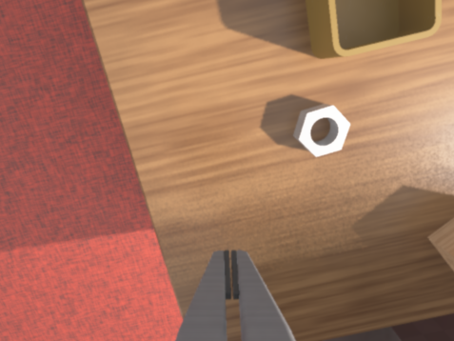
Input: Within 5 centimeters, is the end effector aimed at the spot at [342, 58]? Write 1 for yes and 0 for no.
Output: 0
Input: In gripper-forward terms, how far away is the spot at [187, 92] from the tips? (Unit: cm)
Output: 12.6
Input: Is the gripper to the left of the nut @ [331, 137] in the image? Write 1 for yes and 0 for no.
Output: 1
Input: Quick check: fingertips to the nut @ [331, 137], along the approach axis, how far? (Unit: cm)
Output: 11.4
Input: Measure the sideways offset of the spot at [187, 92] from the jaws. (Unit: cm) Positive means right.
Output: -2.6
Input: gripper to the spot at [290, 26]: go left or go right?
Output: right
